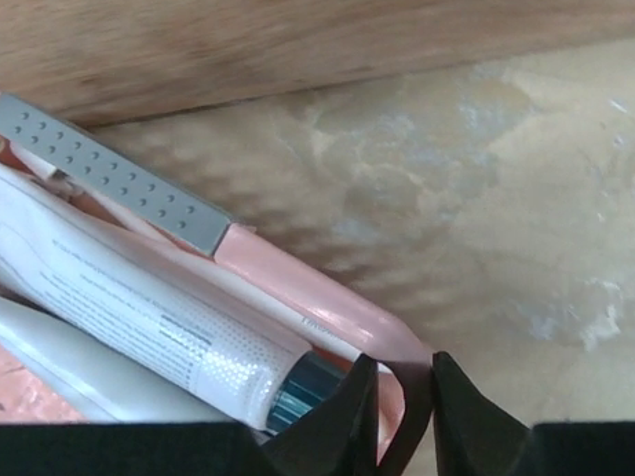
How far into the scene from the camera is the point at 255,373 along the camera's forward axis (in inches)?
7.46

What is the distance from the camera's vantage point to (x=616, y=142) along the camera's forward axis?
19.7cm

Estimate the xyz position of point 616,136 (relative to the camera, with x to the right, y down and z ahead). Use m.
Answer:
(0.106, -0.036, 0.198)

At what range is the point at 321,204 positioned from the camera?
23.4 cm

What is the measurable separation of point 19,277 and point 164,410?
74 millimetres

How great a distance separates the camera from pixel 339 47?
0.732ft

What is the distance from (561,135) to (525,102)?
0.018m

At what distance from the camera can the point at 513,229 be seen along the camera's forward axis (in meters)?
0.208

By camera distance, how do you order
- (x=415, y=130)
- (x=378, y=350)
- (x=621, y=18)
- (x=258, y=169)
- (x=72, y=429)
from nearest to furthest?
(x=72, y=429) < (x=378, y=350) < (x=621, y=18) < (x=415, y=130) < (x=258, y=169)

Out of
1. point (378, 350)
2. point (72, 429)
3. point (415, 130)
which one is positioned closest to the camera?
point (72, 429)

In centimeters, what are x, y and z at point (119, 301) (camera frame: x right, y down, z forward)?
(-6.1, 2.0, 20.2)

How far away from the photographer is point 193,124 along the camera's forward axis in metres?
0.256

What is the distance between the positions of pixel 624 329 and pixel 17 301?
0.209 metres

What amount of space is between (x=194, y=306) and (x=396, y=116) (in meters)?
0.100

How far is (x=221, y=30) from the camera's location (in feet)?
0.790

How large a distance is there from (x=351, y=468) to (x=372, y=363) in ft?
0.189

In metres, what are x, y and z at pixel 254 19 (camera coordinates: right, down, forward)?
(-0.024, -0.085, 0.236)

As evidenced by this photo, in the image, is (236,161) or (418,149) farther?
(236,161)

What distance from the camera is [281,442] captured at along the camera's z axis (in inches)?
3.43

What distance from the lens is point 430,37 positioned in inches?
8.33

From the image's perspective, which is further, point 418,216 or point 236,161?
point 236,161

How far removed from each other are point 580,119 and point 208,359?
5.93 inches

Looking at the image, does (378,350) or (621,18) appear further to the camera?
(621,18)
